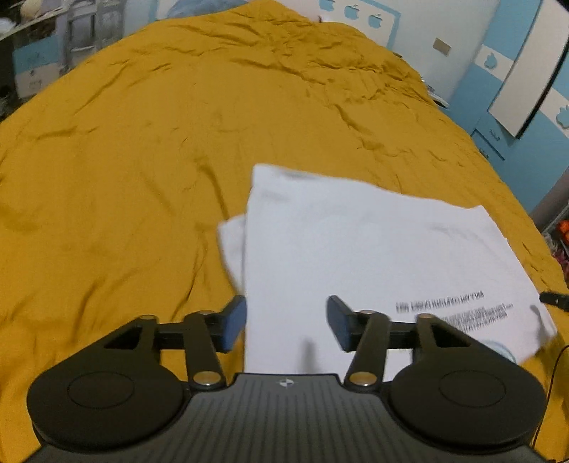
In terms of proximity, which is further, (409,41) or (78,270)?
(409,41)

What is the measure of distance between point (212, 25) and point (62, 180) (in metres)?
0.941

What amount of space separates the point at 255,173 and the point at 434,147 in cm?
54.5

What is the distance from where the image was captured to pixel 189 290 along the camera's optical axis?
228mm

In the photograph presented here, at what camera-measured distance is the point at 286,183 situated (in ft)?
1.089

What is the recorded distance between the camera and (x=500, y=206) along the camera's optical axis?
20.30 inches

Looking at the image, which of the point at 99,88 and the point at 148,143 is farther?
the point at 99,88

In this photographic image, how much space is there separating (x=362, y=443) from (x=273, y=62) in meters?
0.936

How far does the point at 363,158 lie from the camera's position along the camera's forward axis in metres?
0.455

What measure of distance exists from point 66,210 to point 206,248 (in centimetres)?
18.3

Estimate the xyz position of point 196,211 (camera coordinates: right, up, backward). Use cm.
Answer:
(-9.9, 3.0, -28.7)

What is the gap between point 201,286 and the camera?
236 millimetres

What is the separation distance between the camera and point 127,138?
33.2 centimetres

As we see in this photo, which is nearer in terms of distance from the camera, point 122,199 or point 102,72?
point 122,199

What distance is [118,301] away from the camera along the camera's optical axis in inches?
7.77

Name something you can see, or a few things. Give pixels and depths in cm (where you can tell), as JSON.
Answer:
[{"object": "white T-shirt", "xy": [373, 256]}, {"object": "mustard-yellow bedspread", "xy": [142, 142], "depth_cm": 33.4}]

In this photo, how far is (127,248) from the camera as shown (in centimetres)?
23.0

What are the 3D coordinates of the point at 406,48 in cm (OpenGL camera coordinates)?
(89.4, 138.1, -141.3)
